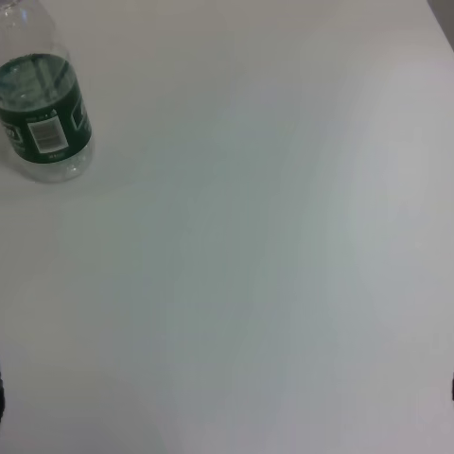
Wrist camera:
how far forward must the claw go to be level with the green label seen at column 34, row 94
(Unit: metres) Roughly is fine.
0.28 metres
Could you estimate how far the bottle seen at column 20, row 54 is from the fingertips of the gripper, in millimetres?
299 millimetres
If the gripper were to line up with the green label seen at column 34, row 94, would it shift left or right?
left
